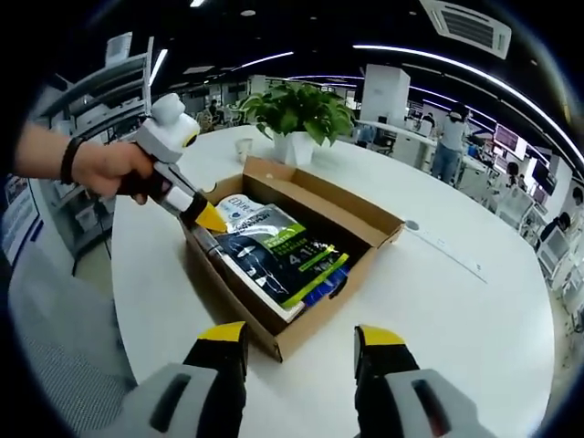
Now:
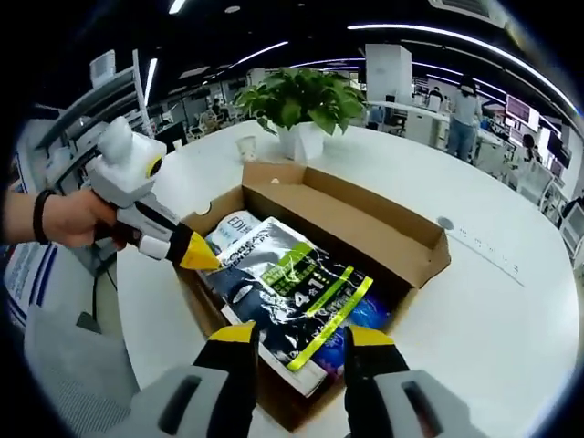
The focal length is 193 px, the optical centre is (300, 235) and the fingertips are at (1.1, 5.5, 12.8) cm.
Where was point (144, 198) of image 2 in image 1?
[172, 165]
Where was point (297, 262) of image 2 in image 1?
[291, 236]
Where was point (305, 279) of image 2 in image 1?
[297, 248]
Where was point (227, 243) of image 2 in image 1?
[227, 216]
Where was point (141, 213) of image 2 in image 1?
[172, 172]
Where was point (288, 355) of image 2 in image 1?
[279, 294]
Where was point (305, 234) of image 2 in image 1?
[296, 219]
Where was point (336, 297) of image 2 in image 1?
[322, 262]
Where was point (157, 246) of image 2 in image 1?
[183, 198]
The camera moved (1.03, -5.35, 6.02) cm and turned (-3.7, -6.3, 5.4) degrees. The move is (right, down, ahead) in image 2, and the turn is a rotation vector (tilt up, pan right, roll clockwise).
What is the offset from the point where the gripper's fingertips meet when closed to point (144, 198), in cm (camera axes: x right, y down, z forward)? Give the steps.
Match in image 1: (172, 165)
Lens distortion: too large to triangulate
Depth by eye ~ 16.6 cm
Right of the camera ~ -18.0 cm
Down from the camera ~ -4.3 cm
From the fingertips = (right, down, depth) - fingertips = (-18.0, -4.3, 16.6) - (1.1, 5.5, 12.8) = (-19.1, -9.8, 3.8) cm
Is that point where the fingertips would close? no
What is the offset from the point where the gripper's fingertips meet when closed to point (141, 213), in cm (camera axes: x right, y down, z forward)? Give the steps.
Match in image 1: (172, 172)
Lens distortion: too large to triangulate
Depth by eye ~ 14.9 cm
Right of the camera ~ -16.5 cm
Down from the camera ~ -2.4 cm
From the fingertips = (right, down, depth) - fingertips = (-16.5, -2.4, 14.9) - (1.1, 5.5, 12.8) = (-17.6, -7.9, 2.1) cm
Is that point where the fingertips would close? no
